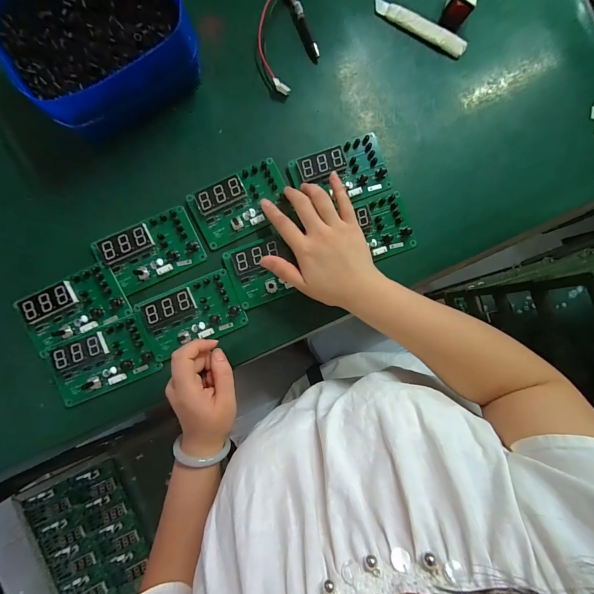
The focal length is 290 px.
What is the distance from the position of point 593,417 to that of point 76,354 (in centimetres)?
54.7

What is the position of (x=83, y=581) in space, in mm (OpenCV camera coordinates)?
(-558, 744, 786)

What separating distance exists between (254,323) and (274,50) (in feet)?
1.170

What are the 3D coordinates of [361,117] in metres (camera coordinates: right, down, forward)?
(0.086, -0.239, 0.382)

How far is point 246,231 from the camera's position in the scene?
0.371m

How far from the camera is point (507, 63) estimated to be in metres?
0.390

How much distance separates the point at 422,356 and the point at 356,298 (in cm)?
10.5

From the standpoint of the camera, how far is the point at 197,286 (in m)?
0.363

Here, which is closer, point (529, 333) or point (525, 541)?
point (525, 541)

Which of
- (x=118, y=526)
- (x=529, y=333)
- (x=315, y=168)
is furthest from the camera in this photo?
(x=118, y=526)

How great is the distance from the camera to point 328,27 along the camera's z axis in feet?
1.253

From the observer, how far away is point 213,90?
38.5cm

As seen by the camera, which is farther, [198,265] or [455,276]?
[455,276]

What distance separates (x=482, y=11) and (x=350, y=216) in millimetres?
358

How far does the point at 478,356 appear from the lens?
31.2cm

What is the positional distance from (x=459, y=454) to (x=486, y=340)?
0.145 metres

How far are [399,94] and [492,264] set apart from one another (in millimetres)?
882

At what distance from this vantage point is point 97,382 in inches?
13.98

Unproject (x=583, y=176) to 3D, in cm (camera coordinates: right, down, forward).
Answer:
(39.7, -16.8, 39.2)

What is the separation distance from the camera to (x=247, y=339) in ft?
1.224

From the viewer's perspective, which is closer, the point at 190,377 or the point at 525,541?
the point at 525,541

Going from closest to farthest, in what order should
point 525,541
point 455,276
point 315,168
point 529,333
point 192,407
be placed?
point 525,541
point 192,407
point 315,168
point 529,333
point 455,276

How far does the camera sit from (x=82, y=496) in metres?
0.804
